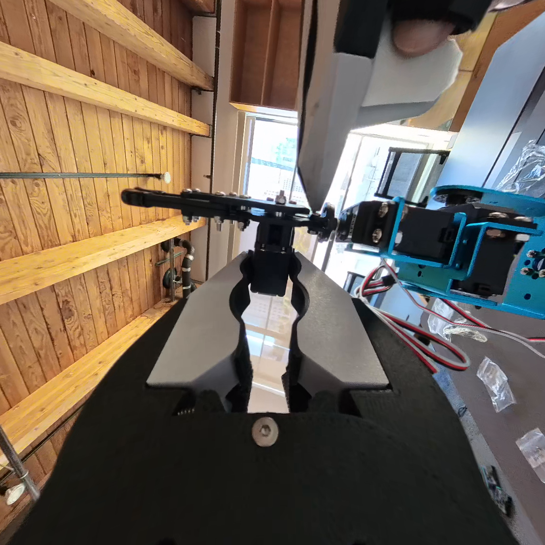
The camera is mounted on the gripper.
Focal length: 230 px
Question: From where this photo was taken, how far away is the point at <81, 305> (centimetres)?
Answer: ~221.6 centimetres.

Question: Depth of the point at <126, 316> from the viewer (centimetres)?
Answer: ~284.2 centimetres.

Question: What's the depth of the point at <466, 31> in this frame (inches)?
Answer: ~3.2 inches.

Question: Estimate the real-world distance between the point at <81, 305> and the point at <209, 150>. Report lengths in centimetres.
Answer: ~246.7 centimetres.

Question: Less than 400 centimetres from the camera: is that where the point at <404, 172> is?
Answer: Yes.

